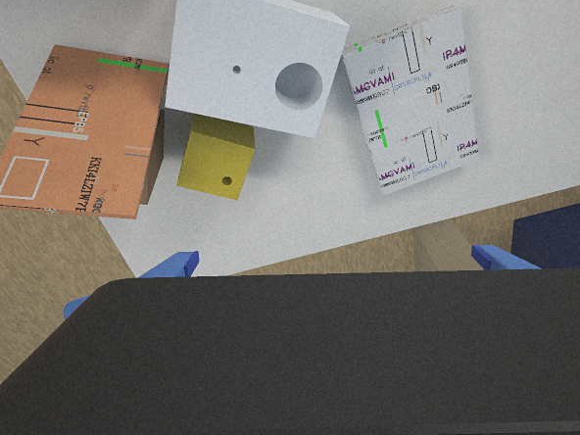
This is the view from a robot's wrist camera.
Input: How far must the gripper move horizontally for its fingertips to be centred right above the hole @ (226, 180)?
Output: ~0.112 m
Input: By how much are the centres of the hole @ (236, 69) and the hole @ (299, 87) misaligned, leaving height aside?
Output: ~0.054 m
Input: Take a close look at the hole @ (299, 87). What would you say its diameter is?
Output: ~0.041 m
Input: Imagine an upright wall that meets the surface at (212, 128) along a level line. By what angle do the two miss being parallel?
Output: ~0°
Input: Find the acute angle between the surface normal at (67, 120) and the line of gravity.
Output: ~66°
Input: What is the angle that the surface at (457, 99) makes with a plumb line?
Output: ~90°
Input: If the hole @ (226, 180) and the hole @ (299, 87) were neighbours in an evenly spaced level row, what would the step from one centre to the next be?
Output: ~0.119 m
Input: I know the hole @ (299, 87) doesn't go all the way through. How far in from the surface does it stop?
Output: ~0.033 m
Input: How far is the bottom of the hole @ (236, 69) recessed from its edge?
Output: ~0.007 m
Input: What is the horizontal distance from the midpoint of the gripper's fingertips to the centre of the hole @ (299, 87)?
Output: ~0.012 m
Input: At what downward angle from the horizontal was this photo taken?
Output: ~55°
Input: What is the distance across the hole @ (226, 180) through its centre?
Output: ~0.010 m
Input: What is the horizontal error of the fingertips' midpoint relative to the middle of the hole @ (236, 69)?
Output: ~0.042 m
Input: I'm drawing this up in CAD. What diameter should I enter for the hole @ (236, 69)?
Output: ~0.007 m
